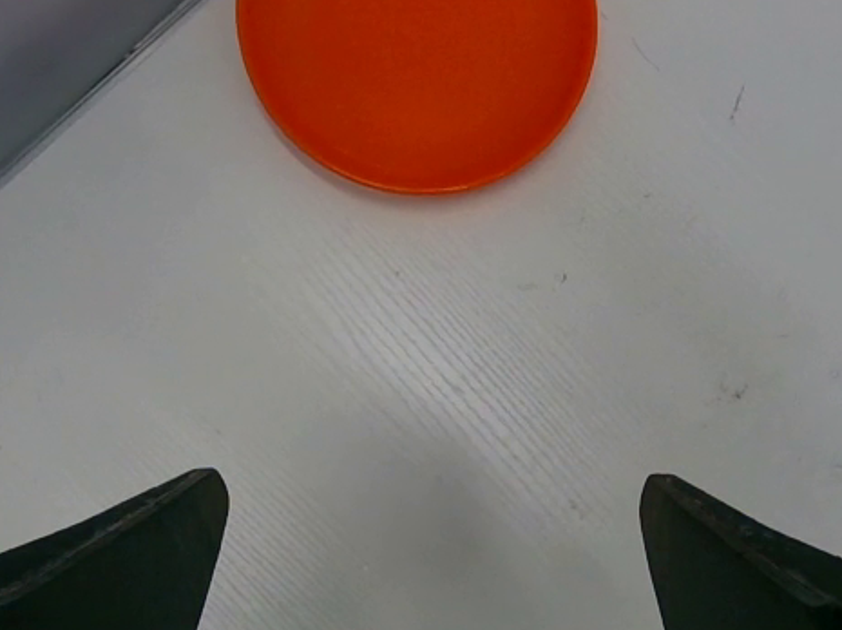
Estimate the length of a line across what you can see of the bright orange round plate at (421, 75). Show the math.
Physical size: about 14.3 cm
Opposite edges: (250, 76), (589, 76)
Size in pixels = 589 - 250 = 339 px
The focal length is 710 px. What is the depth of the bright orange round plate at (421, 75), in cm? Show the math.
Distance = focal length * physical size / size in pixels = 710 * 14.3 / 339 = 29.9 cm
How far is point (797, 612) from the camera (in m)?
0.083
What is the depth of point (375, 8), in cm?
30.4
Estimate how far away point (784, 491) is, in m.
0.320
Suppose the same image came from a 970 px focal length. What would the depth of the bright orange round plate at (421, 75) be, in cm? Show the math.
Distance = focal length * physical size / size in pixels = 970 * 14.3 / 339 = 40.9 cm
